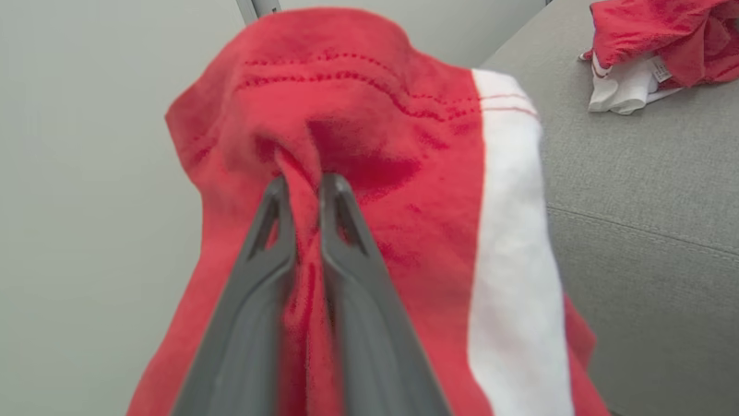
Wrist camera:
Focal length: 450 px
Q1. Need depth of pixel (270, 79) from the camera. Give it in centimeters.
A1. I'd estimate 9.5 centimeters.

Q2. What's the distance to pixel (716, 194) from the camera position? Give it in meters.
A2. It's about 0.374 meters away.

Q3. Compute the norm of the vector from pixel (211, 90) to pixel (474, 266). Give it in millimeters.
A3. Around 81 millimeters, point to point.

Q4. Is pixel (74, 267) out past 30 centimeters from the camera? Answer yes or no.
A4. Yes.

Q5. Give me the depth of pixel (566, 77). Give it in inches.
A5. The depth is 21.4 inches.

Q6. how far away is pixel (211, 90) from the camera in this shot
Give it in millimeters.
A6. About 118 millimeters.

